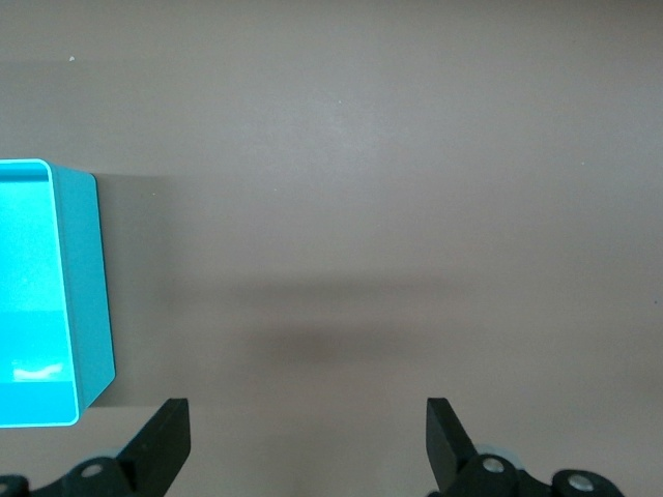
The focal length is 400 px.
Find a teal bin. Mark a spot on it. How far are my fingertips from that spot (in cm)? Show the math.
Where the fingertips would meet: at (309, 404), depth ≈ 16.4 cm
Teal bin: at (56, 346), depth ≈ 57.8 cm
Ahead = object depth − fingertip depth = 57.8 − 16.4 = 41.4 cm
Right of the fingertips ≈ -39.4 cm
Down from the fingertips ≈ 7.4 cm
Straight-line distance = √(ahead² + right² + down²) = √(41.4² + (-39.4)² + 7.4²) = 57.6 cm
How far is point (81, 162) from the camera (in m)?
0.54
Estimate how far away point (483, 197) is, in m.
0.55
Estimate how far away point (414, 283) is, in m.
0.57
